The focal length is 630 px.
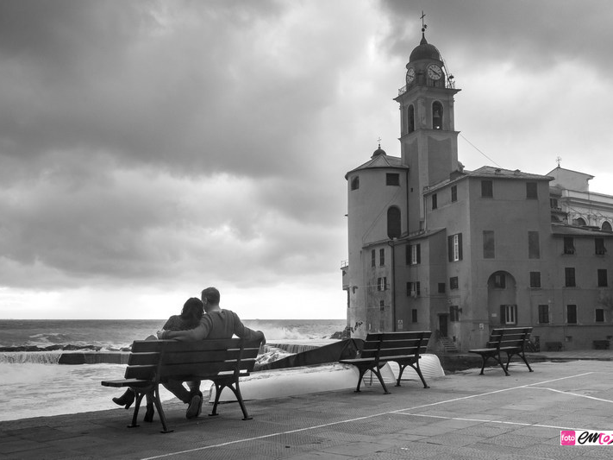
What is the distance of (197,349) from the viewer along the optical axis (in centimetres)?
739

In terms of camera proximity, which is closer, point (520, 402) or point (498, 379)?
point (520, 402)

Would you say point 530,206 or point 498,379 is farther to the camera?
point 530,206

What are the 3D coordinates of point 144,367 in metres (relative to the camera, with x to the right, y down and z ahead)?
(-1.81, 1.53, 7.02)

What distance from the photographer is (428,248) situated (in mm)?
47644

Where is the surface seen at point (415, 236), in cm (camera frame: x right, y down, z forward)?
(868, 48, 4987)

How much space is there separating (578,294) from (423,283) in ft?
36.5

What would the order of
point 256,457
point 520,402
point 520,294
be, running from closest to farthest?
point 256,457, point 520,402, point 520,294

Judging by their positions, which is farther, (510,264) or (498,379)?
(510,264)

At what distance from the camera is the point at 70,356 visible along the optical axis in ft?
139

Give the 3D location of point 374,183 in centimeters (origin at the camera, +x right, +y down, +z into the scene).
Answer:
(612, -418, 5612)

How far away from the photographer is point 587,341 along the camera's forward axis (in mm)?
44330

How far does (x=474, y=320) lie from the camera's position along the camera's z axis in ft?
144

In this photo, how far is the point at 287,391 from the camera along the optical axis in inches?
394

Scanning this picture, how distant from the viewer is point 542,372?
1382 centimetres

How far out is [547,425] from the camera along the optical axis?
665 centimetres

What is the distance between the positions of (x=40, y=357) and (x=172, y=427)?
39802mm

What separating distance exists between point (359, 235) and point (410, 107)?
41.2 feet

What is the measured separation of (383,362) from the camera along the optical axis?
10665 millimetres

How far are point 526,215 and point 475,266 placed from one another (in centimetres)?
545

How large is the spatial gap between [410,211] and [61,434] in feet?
165

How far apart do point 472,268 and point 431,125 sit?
1650 centimetres

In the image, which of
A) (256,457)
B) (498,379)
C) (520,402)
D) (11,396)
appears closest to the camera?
(256,457)
